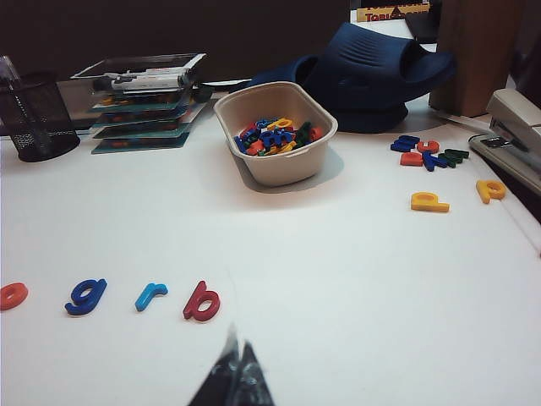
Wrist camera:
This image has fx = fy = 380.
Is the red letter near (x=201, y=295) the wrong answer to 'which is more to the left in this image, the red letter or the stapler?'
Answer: No.
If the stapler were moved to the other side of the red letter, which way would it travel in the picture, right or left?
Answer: Left.
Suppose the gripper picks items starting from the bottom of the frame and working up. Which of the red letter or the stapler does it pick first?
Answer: The red letter.
